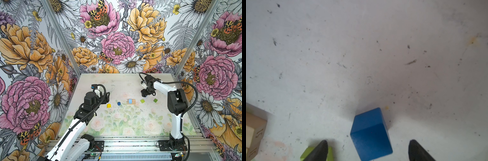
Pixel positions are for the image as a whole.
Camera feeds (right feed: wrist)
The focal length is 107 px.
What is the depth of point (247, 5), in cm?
9.8
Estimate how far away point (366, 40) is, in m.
0.103
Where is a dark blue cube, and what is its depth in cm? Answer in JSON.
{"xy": [370, 136], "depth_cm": 9.1}
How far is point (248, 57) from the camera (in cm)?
10.7
